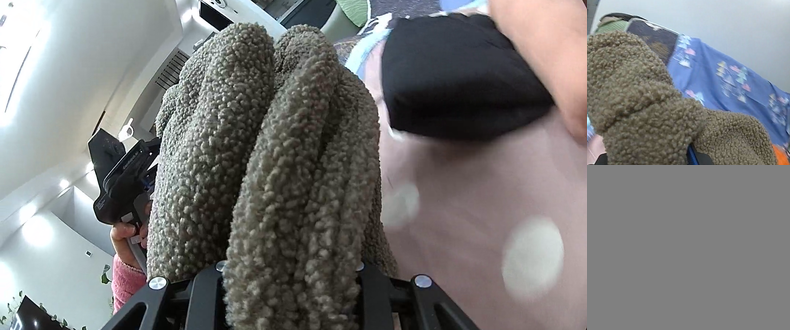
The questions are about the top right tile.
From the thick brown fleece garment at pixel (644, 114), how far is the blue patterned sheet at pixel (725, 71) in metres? 1.18 metres
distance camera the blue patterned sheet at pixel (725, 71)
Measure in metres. 1.21 metres
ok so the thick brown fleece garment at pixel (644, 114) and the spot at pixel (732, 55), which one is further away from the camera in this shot The spot at pixel (732, 55)
